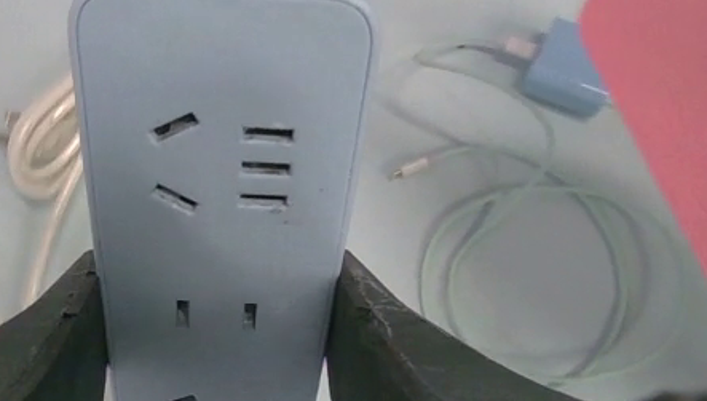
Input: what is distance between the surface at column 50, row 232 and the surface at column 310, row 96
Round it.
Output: Approx. 35 centimetres.
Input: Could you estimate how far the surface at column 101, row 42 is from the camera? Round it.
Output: Approx. 9 centimetres.
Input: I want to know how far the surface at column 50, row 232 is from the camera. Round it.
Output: Approx. 41 centimetres.
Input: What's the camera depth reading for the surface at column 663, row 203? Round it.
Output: Approx. 40 centimetres.
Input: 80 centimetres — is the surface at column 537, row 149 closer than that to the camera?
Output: Yep.
